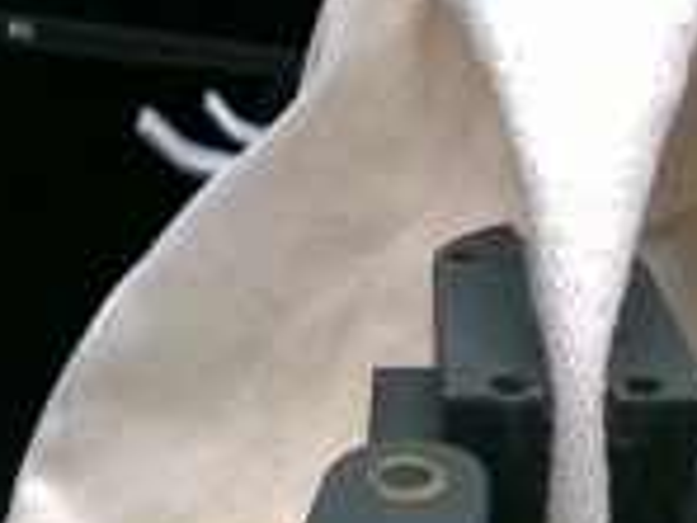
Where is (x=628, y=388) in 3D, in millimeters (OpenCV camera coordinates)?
(23, 11, 83)

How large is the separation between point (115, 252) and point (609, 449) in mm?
1317

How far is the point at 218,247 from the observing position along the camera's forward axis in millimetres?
169

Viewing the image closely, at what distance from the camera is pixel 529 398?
0.263 feet

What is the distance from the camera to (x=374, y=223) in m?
0.16

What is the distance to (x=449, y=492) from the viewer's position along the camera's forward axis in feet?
0.23

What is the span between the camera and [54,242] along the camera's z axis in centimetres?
130.3

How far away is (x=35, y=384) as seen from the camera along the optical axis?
4.486 ft

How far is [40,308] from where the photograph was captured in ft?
4.35

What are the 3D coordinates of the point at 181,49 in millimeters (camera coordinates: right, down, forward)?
(-204, -263, 1289)

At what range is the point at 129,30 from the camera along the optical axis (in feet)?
4.09

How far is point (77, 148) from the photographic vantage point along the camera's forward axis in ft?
4.18

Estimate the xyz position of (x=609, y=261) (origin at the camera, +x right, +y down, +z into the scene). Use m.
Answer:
(0.023, 0.000, 0.087)
